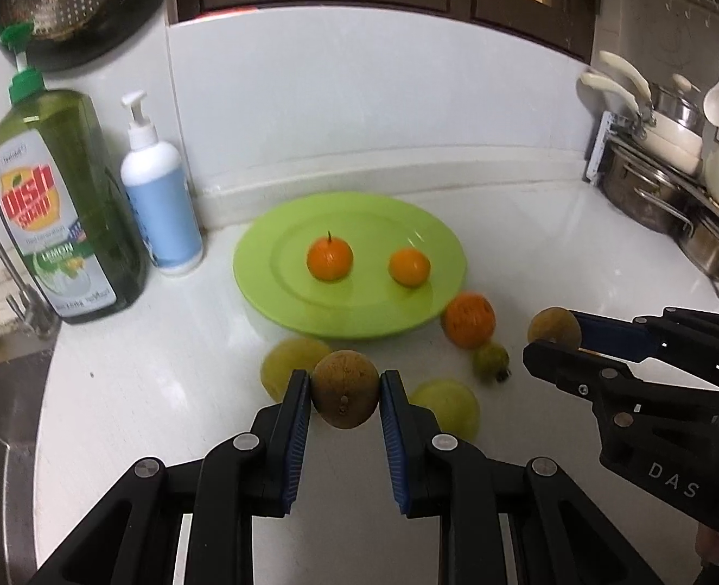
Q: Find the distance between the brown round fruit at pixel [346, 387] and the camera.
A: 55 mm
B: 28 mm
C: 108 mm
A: C
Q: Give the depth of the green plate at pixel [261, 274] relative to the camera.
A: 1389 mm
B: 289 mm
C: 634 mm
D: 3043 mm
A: B
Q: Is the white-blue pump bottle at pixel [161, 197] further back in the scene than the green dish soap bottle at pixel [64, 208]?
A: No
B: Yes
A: B
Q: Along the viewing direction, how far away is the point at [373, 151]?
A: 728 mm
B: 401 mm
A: B
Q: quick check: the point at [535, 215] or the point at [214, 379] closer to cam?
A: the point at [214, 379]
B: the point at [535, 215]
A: A
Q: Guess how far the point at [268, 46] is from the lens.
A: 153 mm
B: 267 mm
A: B
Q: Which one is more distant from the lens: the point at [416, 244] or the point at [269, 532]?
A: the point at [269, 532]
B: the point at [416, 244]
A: B
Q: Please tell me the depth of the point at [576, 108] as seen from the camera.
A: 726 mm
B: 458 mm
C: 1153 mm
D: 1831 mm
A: B
